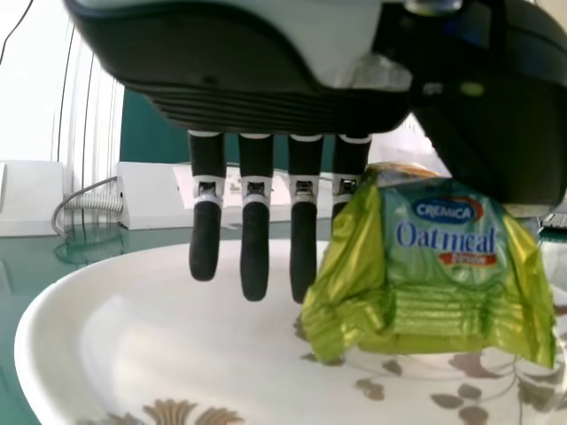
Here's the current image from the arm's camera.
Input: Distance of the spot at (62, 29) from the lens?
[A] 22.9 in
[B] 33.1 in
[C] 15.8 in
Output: C
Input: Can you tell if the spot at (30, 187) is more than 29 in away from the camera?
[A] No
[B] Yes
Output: A
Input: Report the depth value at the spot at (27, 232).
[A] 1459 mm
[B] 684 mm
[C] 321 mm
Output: C
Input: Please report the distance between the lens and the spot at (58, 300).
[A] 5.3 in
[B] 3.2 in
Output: A
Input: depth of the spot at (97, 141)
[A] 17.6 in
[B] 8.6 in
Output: A
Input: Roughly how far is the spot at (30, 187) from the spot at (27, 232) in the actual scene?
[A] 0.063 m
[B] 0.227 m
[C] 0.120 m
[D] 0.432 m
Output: A
